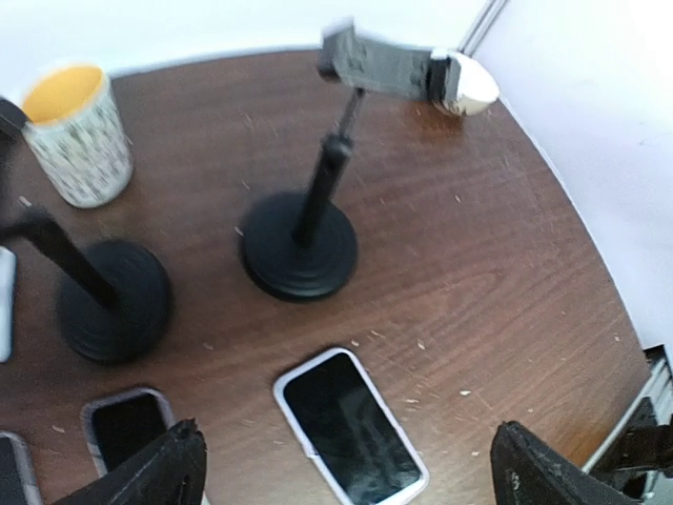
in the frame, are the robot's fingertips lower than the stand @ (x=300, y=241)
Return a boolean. True
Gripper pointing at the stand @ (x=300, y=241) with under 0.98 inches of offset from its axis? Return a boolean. False
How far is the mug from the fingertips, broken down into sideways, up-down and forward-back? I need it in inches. Left: 8.5 inches, up: 3.7 inches, forward: 6.6 inches
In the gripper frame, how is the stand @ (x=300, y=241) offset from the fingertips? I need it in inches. Left: 1.7 inches, down: 1.0 inches, forward: 9.1 inches
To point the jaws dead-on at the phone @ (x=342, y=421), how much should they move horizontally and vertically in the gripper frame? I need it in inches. Left: 0.2 inches, down: 5.9 inches
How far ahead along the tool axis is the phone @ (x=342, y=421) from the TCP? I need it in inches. 5.4 inches
